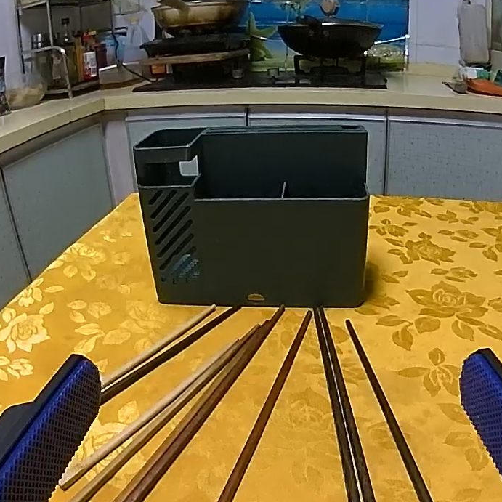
I'm about to grab the dark holder located at [263, 231]. How wide is it? Answer in a sentence.
=> The dark holder located at [263, 231] is approximately 207 millimeters in width.
Which one is closer up, the yellow-clothed counter located at [466, 267] or the dark holder located at [263, 231]? Answer in a sentence.
=> Comparing the yellow-clothed counter located at [466, 267] and the dark holder located at [263, 231], the smaller distance from the camera belongs to the dark holder.
